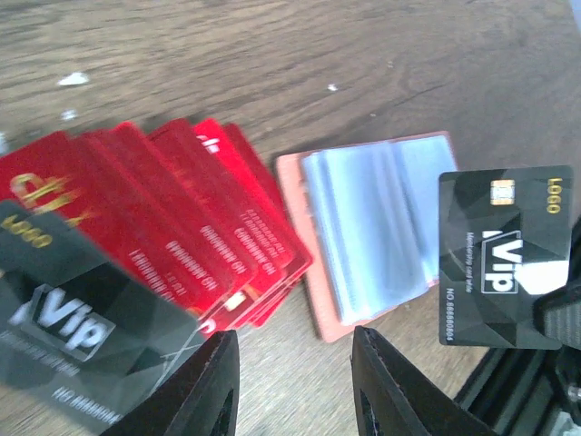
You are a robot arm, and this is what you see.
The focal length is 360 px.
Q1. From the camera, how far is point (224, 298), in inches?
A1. Roughly 6 in.

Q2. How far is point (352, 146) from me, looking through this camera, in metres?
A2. Looks like 0.20 m.

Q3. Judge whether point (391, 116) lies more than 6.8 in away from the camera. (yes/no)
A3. yes

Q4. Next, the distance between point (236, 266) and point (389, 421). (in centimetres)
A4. It's about 11 cm.

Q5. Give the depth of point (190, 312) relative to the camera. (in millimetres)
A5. Somewhere near 149 mm.

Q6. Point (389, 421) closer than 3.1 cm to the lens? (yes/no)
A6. no

